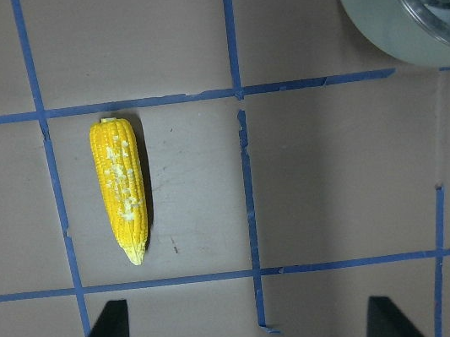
Q1. How far should the jaws open to grab the corn?
[1] 2in
[2] 4in
[3] 6in
[4] 3in
A1. 1

Q2. What's the depth of the corn in this frame?
[1] 30in
[2] 17in
[3] 55in
A2. 2

Q3. The corn — real length?
[1] 4in
[2] 7in
A3. 2

